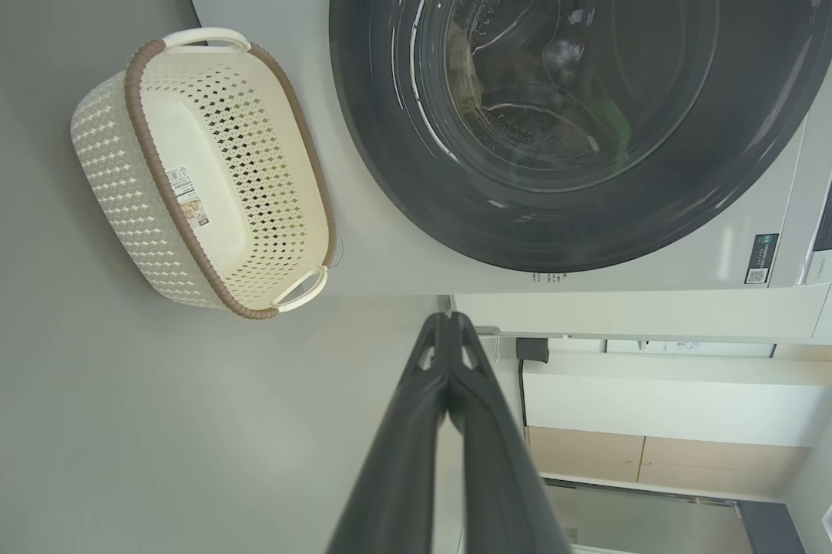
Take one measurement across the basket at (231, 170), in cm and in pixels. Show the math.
Physical size ≈ 24.5 cm
Edges: (109, 220), (310, 139)
Size in the image = √((310 - 109)² + (220 - 139)²) = 217 px
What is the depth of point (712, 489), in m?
4.39
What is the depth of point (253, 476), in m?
0.56
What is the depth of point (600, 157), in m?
0.43
